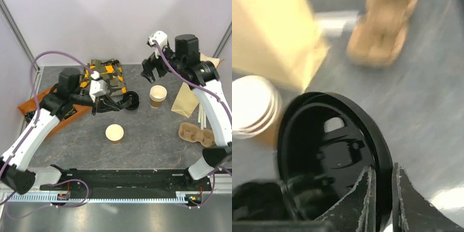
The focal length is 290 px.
The range from the camera to the black lid at pixel (333, 152) is 18.1 cm.
The scene depth at point (241, 150) is 56.2 cm.
The photo places point (453, 28) at a depth of 62.7 cm.
Relative to the camera, point (406, 36) sits at a depth of 63.8 cm.
From the viewpoint of this photo, point (306, 79) is 61.3 cm away.
The range from the camera to point (354, 23) is 68.5 cm.
Of point (438, 71) and point (349, 117), the shallower in depth is point (349, 117).
Measured in 3D, the distance from the black lid at pixel (333, 152) to point (453, 28) is 55.0 cm.
